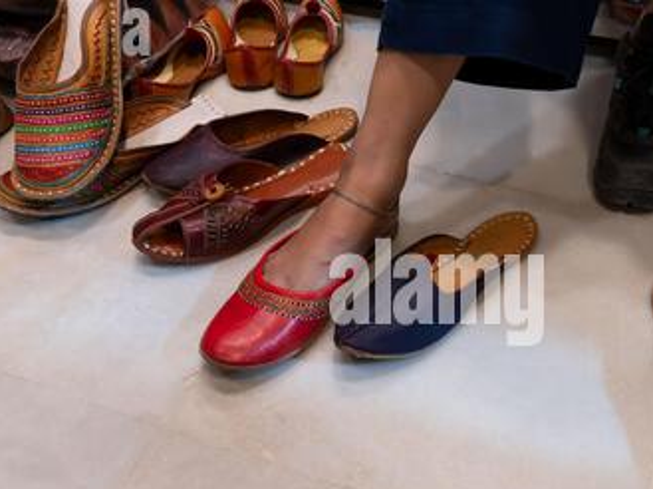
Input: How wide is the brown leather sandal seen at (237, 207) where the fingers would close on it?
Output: 3.0 in
